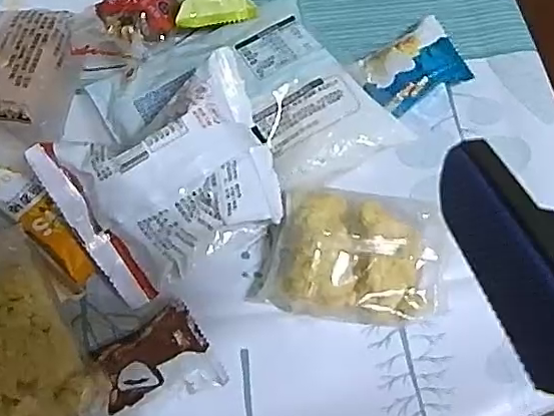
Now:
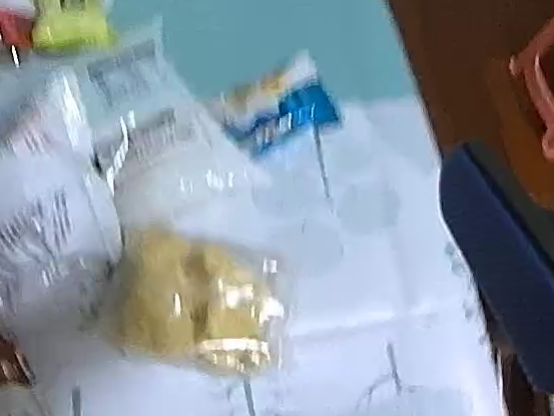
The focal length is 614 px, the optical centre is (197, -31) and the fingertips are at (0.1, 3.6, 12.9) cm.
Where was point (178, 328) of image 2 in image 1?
[342, 282]
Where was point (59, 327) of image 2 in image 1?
[227, 292]
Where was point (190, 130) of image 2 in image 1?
[339, 94]
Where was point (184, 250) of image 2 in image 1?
[341, 208]
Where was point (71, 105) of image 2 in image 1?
[230, 79]
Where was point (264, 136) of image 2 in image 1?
[405, 95]
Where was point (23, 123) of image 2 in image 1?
[193, 100]
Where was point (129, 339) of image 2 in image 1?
[297, 297]
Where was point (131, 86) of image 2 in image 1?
[279, 57]
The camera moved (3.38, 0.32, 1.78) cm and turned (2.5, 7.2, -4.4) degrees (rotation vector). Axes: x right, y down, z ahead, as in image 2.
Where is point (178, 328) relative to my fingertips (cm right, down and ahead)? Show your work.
In image 1: (342, 282)
Lens distortion: too large to triangulate
Estimated depth ≈ 24.5 cm
Right of the camera ≈ -0.9 cm
Down from the camera ≈ 16.3 cm
Offset = (right, down, depth) - fingertips = (-0.9, 16.3, 24.5) - (0.1, 3.6, 12.9) = (-1.0, 12.7, 11.6) cm
Between the fingers? no
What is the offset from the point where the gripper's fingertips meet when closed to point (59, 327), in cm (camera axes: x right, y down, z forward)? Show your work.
In image 1: (227, 292)
Lens distortion: too large to triangulate
Estimated depth ≈ 26.0 cm
Right of the camera ≈ -6.8 cm
Down from the camera ≈ 17.6 cm
Offset = (right, down, depth) - fingertips = (-6.8, 17.6, 26.0) - (0.1, 3.6, 12.9) = (-6.9, 14.0, 13.1) cm
Between the fingers? no
